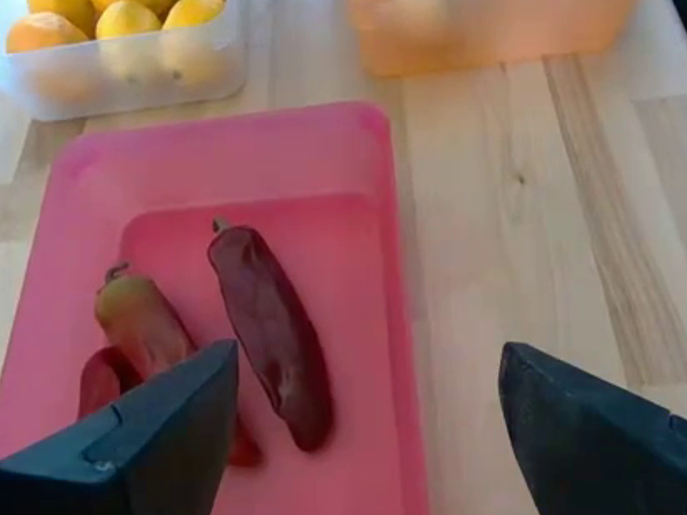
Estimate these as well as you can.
Input: From the camera's point of view, is the dark red elongated chili peppers at (269, 349) or the spot at pixel (100, 15) farther away?
Output: spot at pixel (100, 15)
Input: Depth to the spot at pixel (104, 52), please. (Unit: cm) Digits only.
Output: 34.6
Input: Find the distance between the spot at pixel (644, 82) and the camera. (Unit: cm) Digits only.
Output: 36.4
Input: How much farther away does the spot at pixel (391, 89) sit than the spot at pixel (167, 332) (cm)? Digits only.
Output: 10.7
